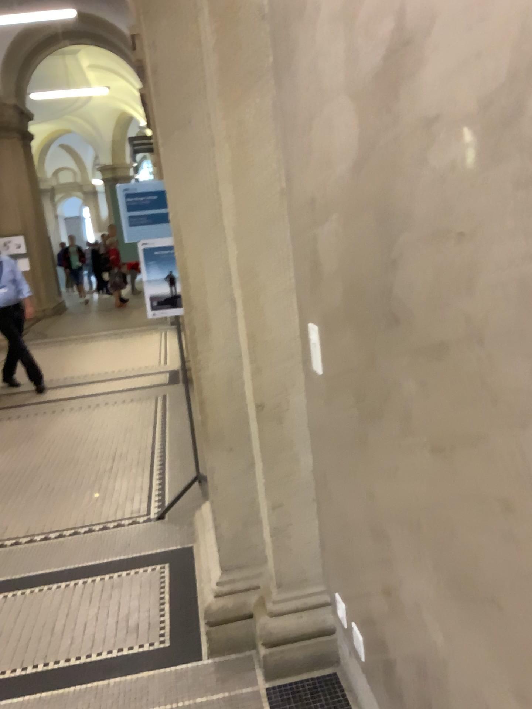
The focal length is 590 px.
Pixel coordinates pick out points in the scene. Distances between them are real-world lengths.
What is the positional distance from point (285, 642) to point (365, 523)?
0.84m

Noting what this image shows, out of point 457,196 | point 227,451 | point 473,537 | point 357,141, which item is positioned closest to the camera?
point 457,196

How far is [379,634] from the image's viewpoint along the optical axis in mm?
1500

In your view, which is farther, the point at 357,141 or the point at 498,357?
the point at 357,141

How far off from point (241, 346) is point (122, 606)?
1.35 m

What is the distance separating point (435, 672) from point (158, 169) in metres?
1.58

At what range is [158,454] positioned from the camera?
4.19 m

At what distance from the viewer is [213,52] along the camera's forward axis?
1.76 metres

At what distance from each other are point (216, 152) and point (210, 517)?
51.4 inches

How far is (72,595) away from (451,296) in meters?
2.45

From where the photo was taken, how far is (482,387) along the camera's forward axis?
80 cm

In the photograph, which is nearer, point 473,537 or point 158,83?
point 473,537

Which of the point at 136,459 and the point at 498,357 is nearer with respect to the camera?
the point at 498,357

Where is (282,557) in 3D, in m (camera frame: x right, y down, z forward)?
(0.05, 0.72, 2.08)

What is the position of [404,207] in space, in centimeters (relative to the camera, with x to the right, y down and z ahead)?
(23, -24, 97)

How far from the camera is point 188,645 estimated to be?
227 centimetres

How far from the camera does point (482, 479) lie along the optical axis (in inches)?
33.0

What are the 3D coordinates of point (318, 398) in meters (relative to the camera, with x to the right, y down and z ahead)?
(0.16, 0.14, 1.79)

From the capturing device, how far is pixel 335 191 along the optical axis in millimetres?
1330

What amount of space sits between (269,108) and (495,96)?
121 centimetres

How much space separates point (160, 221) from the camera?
315cm

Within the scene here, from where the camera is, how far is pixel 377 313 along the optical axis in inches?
46.7

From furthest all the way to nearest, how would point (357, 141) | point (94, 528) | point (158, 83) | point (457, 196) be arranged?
point (94, 528) → point (158, 83) → point (357, 141) → point (457, 196)
